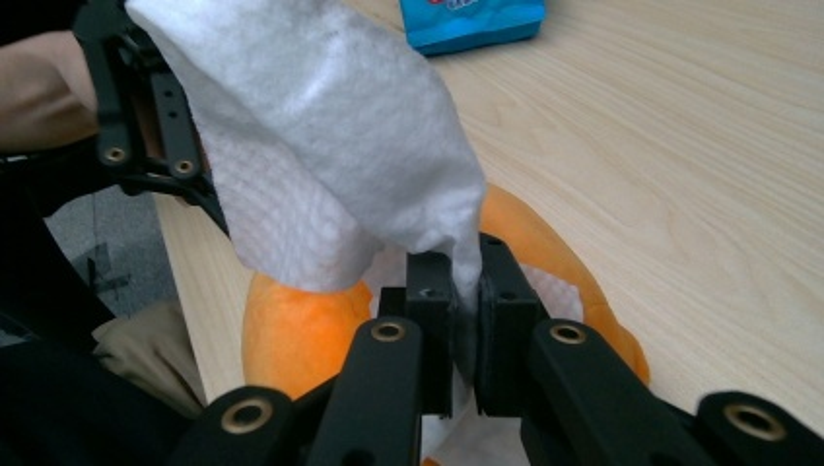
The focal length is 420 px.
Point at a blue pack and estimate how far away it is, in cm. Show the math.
Location: (473, 22)
Edge pixels: (405, 28), (539, 28)
Size in the image = 539 − 405 = 134 px
True size ≈ 10.6 cm
Depth = focal length × true size / size in the image = 420 × 10.6 / 134 = 33.2 cm
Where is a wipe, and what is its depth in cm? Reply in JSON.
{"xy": [321, 146], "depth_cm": 7.8}
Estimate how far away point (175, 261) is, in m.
0.28
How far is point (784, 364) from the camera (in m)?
0.17
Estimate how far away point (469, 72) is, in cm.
33.7
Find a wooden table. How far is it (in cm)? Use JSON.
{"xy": [681, 175], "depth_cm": 23.4}
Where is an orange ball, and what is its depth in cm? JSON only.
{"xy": [300, 336], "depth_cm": 11.6}
